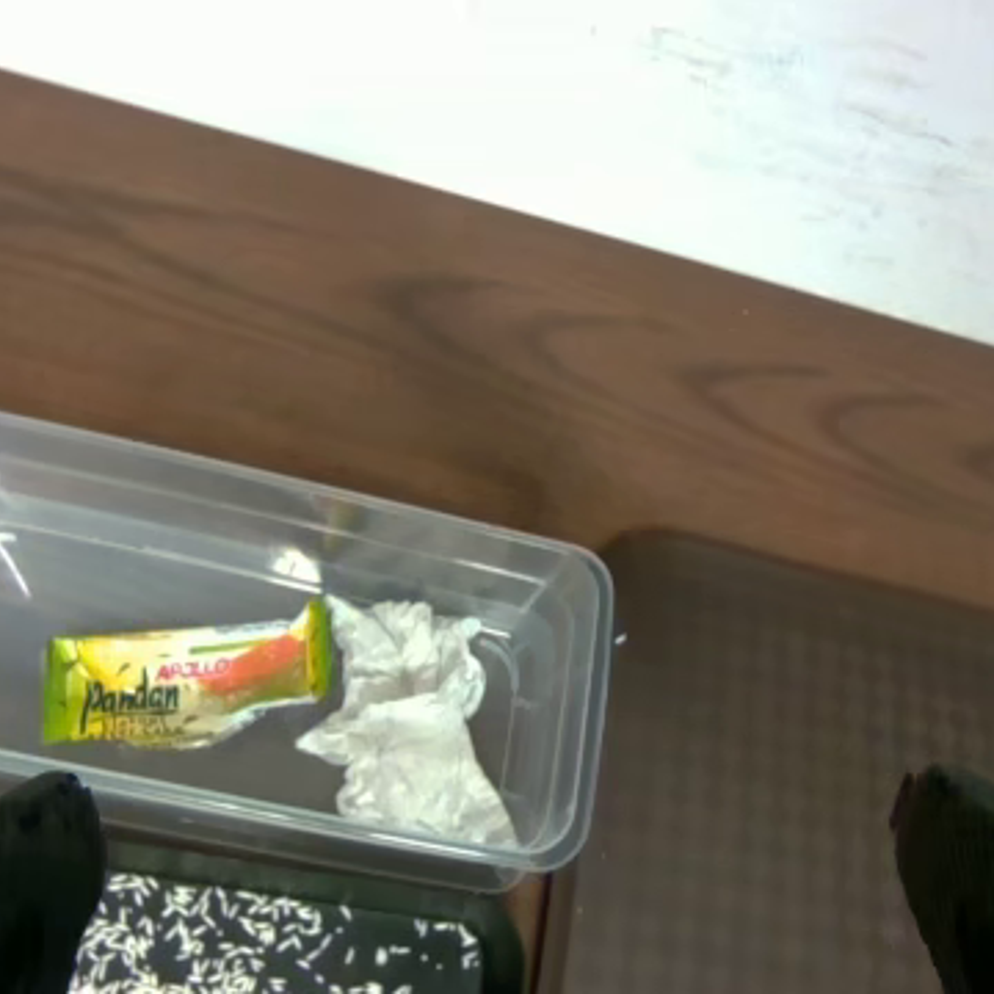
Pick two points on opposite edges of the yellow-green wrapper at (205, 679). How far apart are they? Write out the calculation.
True span ≈ 12.8 cm
Edge pixels: (43, 705), (329, 660)
Apparent span = sqrt((329 - 43)^2 + (705 - 660)^2) = 290 px
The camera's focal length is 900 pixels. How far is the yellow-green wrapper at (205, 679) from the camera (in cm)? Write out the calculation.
Depth = focal length * true span / apparent span = 900 * 12.8 / 290 = 39.7 cm
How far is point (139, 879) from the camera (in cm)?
38.8
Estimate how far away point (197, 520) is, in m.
0.43
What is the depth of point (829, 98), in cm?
50.9
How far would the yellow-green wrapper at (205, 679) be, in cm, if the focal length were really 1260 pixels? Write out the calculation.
Depth = focal length * true span / apparent span = 1260 * 12.8 / 290 = 55.6 cm
